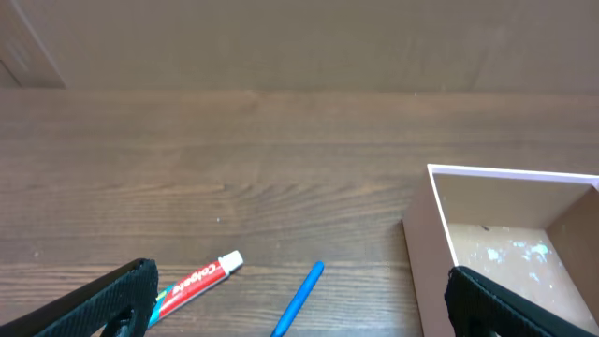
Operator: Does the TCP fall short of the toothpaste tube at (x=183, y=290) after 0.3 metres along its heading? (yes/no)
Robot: No
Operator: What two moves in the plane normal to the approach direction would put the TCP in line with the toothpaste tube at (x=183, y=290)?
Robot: Left: 0.120 metres, down: 0.177 metres
